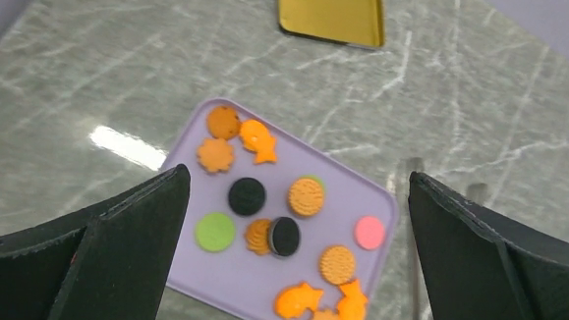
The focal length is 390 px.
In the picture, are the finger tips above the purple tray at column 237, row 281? yes
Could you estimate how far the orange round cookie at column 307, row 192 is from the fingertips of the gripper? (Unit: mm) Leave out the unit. 340
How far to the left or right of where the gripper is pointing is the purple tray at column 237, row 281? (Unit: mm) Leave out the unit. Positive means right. -83
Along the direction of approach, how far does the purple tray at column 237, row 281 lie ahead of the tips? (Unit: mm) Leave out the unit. 66
